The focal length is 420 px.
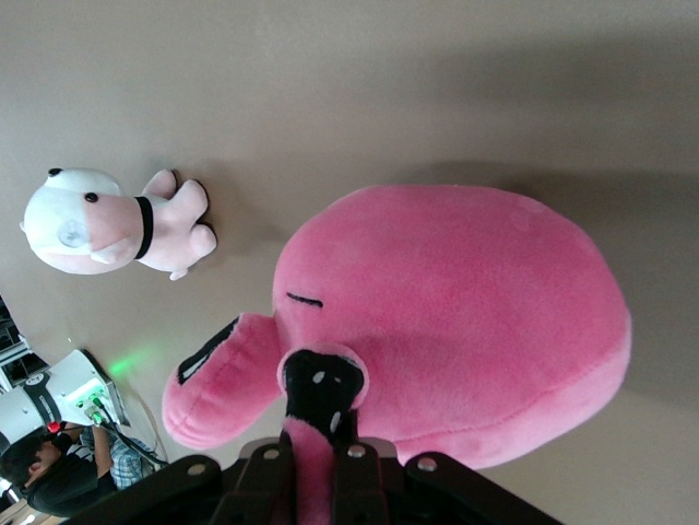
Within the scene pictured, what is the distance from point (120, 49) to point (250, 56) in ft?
0.728

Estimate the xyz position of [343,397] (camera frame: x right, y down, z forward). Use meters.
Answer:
(-0.003, 0.041, 0.129)

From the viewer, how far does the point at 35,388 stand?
999 mm

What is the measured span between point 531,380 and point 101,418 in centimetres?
120.8

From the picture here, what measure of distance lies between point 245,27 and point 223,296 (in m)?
0.338

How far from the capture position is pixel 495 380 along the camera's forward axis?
0.151m

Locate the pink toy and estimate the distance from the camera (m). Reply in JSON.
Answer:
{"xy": [459, 318], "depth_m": 0.158}

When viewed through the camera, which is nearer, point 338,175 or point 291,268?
point 291,268

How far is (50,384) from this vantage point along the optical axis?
40.02 inches

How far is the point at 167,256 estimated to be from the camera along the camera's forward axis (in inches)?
19.66

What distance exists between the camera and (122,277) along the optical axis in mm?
763

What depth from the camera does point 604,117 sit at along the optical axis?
24.5cm

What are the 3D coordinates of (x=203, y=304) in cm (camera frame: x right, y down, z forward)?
(-21.9, 5.9, 62.3)

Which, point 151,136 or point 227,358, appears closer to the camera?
point 227,358

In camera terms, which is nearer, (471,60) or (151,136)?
(471,60)

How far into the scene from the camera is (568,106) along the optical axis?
0.254 meters

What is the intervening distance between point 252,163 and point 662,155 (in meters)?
0.347

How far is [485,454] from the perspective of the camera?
0.545 feet
